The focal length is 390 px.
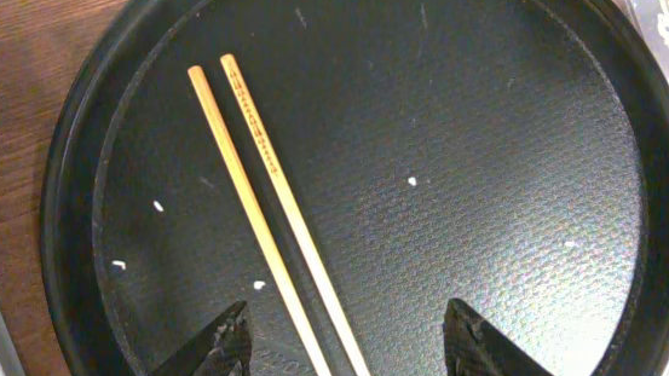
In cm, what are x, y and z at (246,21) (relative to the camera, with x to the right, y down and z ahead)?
(-5.2, -9.9, 23.2)

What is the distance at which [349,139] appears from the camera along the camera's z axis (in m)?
0.232

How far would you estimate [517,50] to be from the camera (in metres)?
0.236

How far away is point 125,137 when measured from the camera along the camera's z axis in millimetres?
228

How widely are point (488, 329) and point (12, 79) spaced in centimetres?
28.0

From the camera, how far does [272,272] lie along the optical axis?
228 millimetres

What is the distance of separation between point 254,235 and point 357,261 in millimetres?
62

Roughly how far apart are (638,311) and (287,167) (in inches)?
9.07

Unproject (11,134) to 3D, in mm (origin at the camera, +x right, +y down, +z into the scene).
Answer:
(-184, -30, 230)

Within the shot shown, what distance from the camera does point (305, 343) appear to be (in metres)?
0.228

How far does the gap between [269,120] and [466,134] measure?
118mm

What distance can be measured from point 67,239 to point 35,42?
0.117 metres

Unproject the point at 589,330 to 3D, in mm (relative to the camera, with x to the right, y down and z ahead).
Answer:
(157, 88, 233)

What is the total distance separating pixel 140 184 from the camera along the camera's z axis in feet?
0.748

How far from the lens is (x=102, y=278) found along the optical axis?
0.742 feet

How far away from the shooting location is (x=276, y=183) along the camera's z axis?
0.229m

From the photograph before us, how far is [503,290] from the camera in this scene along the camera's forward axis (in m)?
0.233

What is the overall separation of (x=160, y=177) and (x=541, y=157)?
8.93 inches
